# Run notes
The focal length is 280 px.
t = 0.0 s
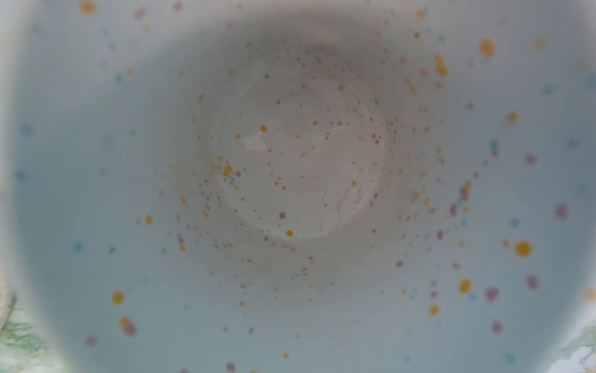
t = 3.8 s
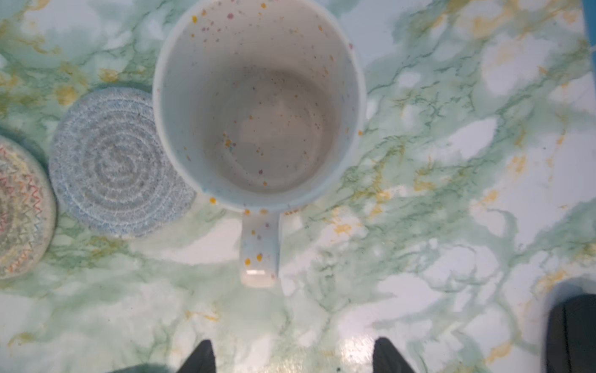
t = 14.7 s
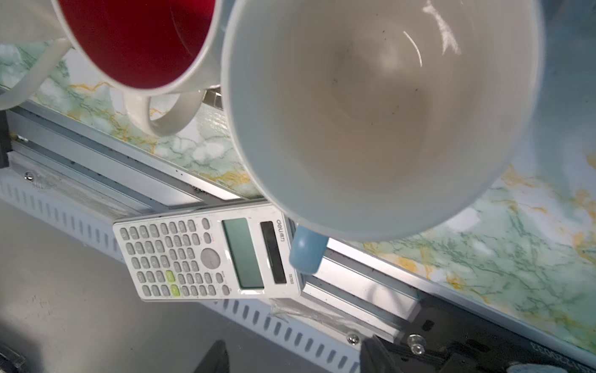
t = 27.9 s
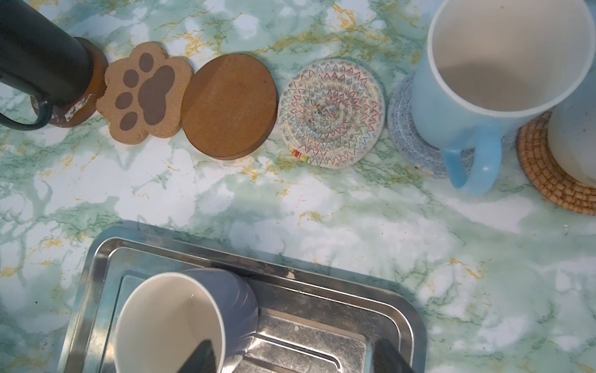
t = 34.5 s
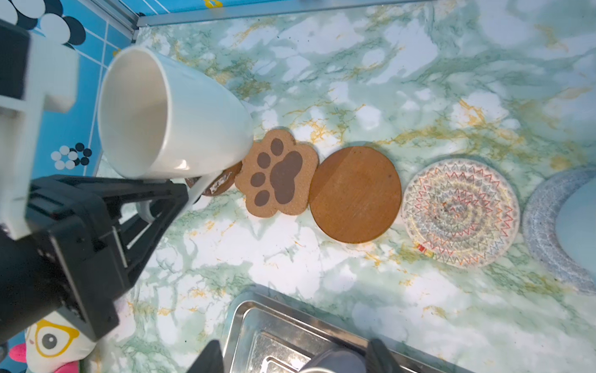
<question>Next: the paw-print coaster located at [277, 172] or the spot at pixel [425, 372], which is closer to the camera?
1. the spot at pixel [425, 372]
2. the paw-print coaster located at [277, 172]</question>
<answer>1</answer>
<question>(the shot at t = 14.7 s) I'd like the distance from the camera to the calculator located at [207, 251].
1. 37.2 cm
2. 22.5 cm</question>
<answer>2</answer>
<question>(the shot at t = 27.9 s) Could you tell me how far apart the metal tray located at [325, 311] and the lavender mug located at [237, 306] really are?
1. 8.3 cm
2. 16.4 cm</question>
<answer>1</answer>
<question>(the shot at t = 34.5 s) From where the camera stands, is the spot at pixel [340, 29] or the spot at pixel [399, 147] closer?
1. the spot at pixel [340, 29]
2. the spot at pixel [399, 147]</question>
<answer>2</answer>
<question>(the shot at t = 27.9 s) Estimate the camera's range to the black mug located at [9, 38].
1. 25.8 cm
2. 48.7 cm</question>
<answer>1</answer>
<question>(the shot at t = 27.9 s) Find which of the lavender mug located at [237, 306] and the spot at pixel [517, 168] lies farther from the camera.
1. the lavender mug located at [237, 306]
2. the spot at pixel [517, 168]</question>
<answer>2</answer>
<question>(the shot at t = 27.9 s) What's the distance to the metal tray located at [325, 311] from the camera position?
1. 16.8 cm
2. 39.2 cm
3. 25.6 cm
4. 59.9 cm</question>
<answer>3</answer>
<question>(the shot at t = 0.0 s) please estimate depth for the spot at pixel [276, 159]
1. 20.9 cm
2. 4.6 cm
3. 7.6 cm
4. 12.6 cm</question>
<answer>4</answer>
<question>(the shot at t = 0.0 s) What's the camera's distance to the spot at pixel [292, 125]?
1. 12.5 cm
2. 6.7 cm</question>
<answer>1</answer>
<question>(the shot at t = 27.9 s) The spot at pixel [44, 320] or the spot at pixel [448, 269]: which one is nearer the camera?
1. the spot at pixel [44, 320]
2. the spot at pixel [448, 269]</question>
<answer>2</answer>
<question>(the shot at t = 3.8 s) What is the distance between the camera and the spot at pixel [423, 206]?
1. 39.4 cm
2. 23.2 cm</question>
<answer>2</answer>
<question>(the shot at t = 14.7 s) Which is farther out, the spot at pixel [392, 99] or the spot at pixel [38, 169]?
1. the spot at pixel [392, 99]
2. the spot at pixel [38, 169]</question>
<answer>2</answer>
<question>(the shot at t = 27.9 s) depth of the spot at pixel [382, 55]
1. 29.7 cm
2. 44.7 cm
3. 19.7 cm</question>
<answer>1</answer>
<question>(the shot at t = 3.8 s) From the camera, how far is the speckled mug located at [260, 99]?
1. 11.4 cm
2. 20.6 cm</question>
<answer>2</answer>
